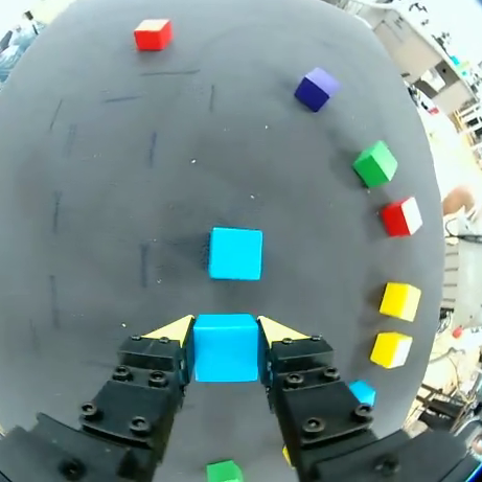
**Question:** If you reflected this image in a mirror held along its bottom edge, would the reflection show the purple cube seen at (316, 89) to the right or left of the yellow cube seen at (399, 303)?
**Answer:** left

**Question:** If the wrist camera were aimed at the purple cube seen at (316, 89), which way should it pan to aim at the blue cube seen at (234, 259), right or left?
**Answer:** left

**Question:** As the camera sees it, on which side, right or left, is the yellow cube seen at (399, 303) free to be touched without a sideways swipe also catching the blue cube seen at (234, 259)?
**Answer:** right

